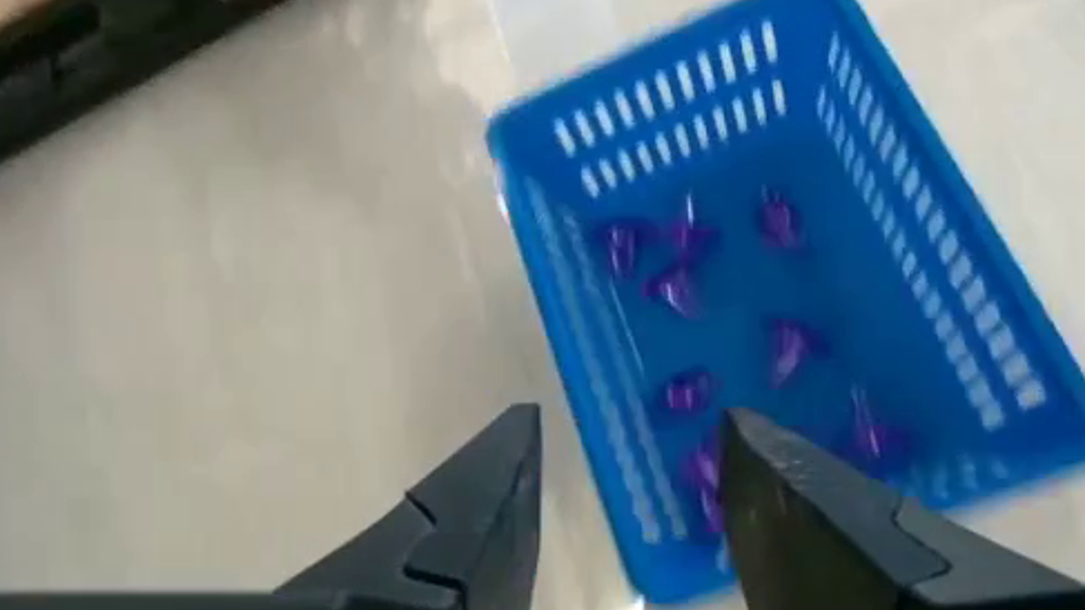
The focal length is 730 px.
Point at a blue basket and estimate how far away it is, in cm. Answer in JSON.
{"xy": [805, 261], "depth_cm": 24.1}
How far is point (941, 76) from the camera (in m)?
0.249
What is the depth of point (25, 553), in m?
0.307
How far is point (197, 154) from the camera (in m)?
0.347
